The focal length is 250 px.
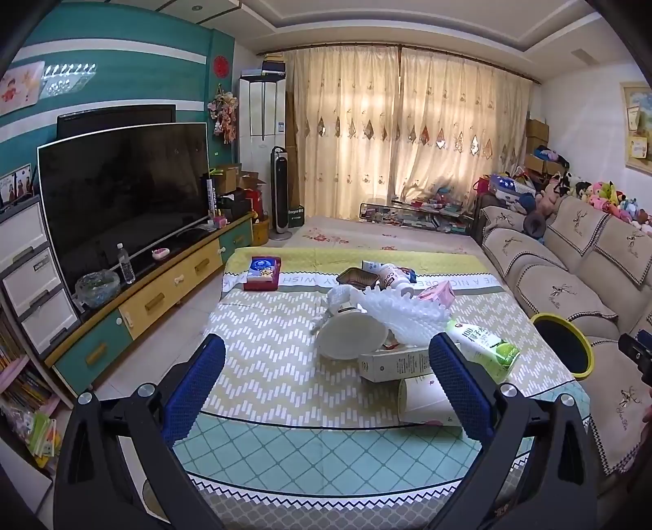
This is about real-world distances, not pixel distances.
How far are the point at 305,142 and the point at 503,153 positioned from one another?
240.3cm

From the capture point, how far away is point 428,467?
7.44 inches

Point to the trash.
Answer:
(391, 322)

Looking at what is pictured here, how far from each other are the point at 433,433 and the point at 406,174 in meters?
2.947

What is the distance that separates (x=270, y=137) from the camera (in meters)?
2.363

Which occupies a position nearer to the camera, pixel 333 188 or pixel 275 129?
pixel 275 129

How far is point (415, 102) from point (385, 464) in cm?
305.4

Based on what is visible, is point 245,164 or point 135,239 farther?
point 245,164

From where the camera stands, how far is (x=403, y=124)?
2410 mm

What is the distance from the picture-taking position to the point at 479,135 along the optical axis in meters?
2.152

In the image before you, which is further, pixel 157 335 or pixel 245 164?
pixel 245 164

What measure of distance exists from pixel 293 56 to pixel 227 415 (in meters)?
3.385

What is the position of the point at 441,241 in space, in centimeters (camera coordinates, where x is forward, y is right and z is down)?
(218.1, 111.0, -26.4)

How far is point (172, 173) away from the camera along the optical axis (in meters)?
1.506

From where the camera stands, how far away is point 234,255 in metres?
0.583

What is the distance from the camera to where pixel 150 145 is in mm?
1232

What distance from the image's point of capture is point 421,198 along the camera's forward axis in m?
2.687

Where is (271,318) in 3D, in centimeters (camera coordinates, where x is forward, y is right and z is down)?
(41.2, -8.9, 8.3)
